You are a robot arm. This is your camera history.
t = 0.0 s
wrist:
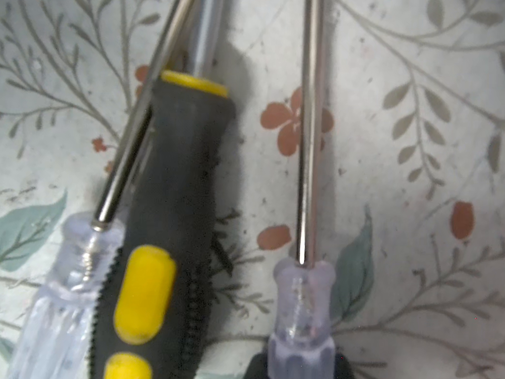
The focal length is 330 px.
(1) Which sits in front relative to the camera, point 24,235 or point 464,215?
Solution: Point 464,215.
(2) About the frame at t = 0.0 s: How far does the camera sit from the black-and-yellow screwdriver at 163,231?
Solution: 7.4cm.
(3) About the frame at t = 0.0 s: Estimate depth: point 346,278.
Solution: 8.7cm.
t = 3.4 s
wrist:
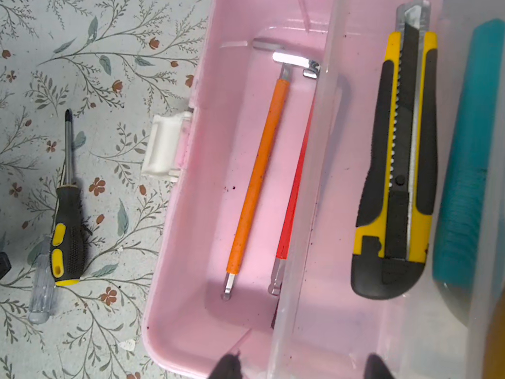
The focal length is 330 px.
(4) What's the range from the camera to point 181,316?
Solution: 25.3cm.
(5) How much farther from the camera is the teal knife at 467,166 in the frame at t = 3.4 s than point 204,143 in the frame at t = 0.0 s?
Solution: 8.2cm.
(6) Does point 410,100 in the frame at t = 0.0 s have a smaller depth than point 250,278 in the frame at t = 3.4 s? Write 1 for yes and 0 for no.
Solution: 1
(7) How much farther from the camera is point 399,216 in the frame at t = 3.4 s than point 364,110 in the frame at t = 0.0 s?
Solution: 8.3cm.
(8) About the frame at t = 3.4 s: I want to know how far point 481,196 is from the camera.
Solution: 15.0cm.
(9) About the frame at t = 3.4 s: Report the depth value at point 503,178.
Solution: 11.7cm.
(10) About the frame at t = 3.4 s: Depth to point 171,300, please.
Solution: 24.4cm.
